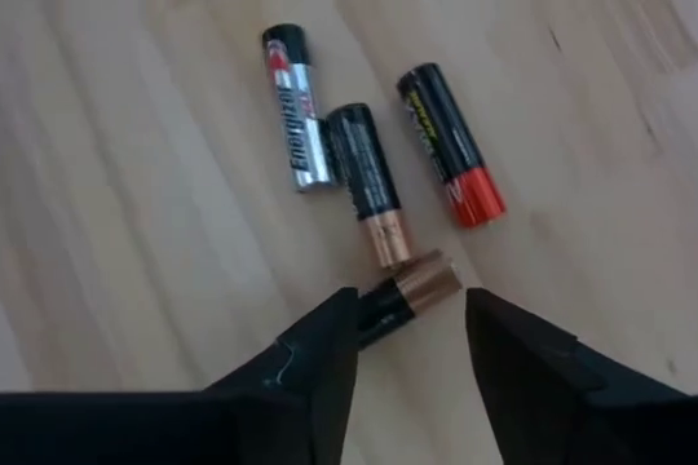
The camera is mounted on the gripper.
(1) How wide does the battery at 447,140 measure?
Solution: 13 millimetres
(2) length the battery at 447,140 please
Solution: 49 millimetres
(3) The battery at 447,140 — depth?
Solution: 118 millimetres
